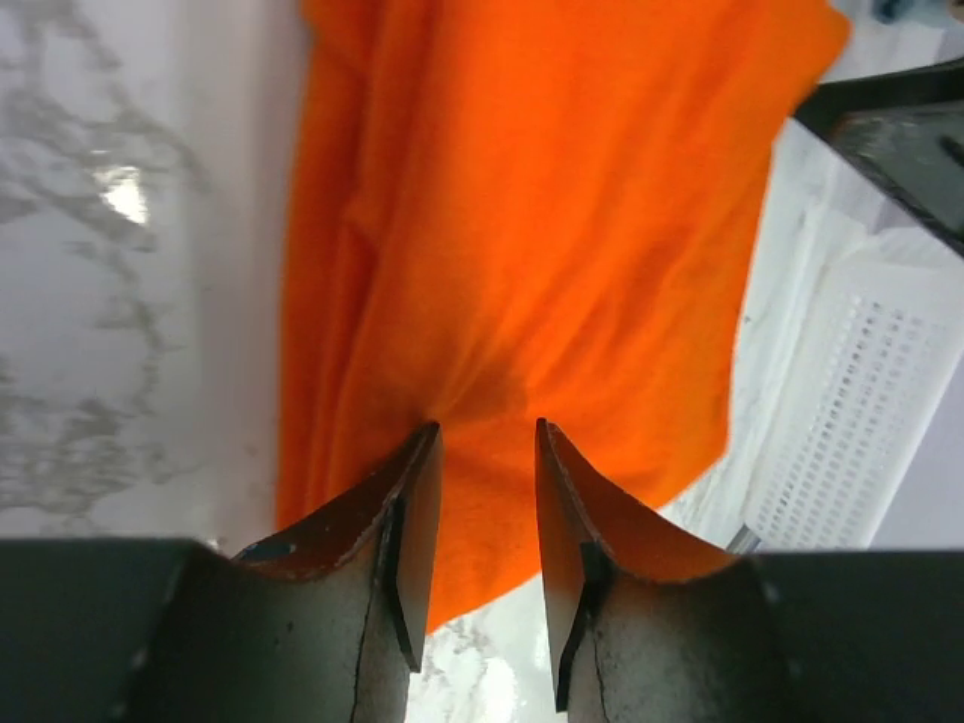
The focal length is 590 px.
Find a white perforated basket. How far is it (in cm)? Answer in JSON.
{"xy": [881, 338], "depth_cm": 43.7}
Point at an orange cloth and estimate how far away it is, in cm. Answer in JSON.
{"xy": [530, 179], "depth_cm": 13.9}
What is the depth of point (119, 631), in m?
0.03
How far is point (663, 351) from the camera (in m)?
0.21
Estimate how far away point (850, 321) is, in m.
0.46
